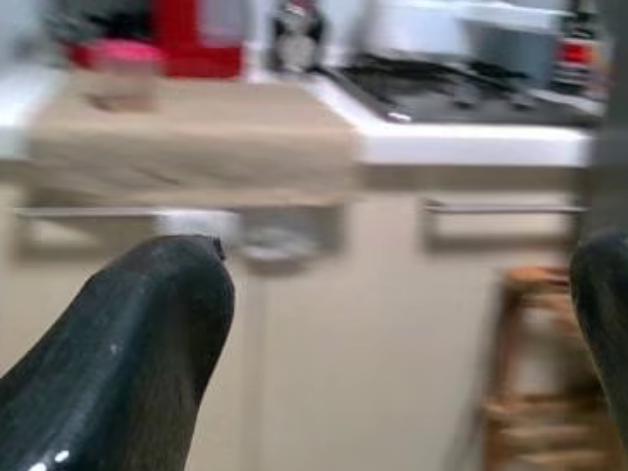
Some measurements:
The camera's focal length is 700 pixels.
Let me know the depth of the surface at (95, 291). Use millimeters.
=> 79 millimeters
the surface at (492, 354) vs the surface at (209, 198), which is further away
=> the surface at (492, 354)
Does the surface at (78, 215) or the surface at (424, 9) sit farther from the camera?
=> the surface at (424, 9)
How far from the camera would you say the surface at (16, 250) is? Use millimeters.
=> 710 millimeters
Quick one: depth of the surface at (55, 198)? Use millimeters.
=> 683 millimeters
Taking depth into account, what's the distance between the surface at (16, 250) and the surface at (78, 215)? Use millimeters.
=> 78 millimeters
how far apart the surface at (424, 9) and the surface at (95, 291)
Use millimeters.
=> 981 millimeters
